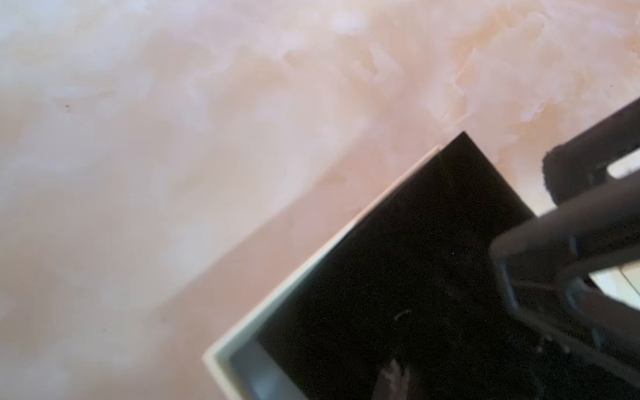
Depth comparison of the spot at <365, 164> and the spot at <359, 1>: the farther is the spot at <359, 1>.
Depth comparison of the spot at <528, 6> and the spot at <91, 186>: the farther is the spot at <528, 6>.
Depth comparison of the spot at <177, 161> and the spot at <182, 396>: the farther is the spot at <177, 161>.
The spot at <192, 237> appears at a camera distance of 0.14 meters.
